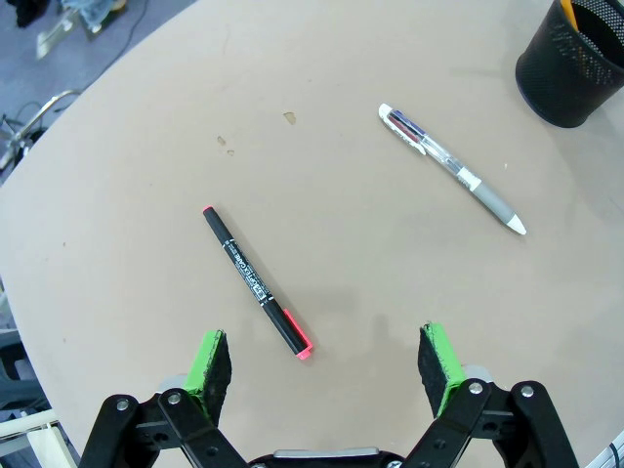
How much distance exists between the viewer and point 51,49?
1518 mm

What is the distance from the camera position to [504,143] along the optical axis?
0.240m

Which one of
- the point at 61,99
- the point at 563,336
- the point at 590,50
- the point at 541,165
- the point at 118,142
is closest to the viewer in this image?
the point at 590,50

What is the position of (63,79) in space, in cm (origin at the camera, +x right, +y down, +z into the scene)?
(-132.9, -83.4, 143.6)

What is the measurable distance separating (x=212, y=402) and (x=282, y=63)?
10.39 inches

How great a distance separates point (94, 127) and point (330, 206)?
0.255 m

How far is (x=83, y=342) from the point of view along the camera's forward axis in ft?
0.892

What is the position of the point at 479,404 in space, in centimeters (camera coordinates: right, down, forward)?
(4.8, 4.8, 8.5)

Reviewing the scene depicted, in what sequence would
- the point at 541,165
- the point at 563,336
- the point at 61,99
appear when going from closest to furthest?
the point at 563,336 → the point at 541,165 → the point at 61,99

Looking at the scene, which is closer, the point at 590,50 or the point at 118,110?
the point at 590,50

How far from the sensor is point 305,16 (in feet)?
0.922

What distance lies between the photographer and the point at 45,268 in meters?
0.290

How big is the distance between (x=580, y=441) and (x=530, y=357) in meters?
0.105

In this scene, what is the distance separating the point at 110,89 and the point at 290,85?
195 mm

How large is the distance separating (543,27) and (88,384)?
0.480m

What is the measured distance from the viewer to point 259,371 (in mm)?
246

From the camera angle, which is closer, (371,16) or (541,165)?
(541,165)

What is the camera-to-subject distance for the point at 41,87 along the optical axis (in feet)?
4.812

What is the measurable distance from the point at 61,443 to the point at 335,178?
4.010 ft

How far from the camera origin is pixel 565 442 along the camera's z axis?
0.062 meters

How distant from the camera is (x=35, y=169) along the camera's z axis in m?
0.310

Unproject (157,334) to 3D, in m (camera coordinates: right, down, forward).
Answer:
(-0.126, 0.081, 0.261)
